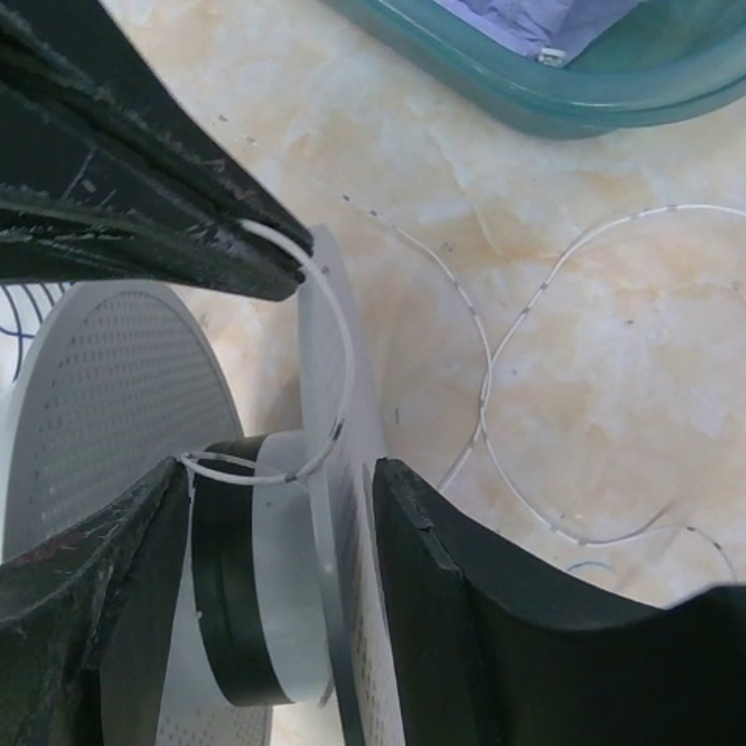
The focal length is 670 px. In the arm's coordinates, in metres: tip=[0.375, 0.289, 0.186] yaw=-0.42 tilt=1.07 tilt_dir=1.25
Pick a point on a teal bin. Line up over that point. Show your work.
Teal bin: pixel (734, 47)
Where the gripper would land: (301, 475)
Gap right in the image ≈ 0.140 m
Gap up in the image ≈ 0.146 m
Image right, in the arm's axes = (cos(yaw), sin(yaw)) = (cos(-0.42), sin(-0.42)) = (0.913, -0.408)
Image up, in the arm's axes = (-sin(yaw), cos(yaw)) = (0.408, 0.913)
Move = gap right · image right + gap up · image up = 0.140 · (0.913, -0.408) + 0.146 · (0.408, 0.913) = (0.187, 0.076) m
New position = tip + move = (0.375, 0.289) + (0.187, 0.076) = (0.562, 0.365) m
Length of the move = √(0.187² + 0.076²) = 0.202 m
Lined up before the move (within 0.02 m)? 0.202 ≥ 0.02, so no
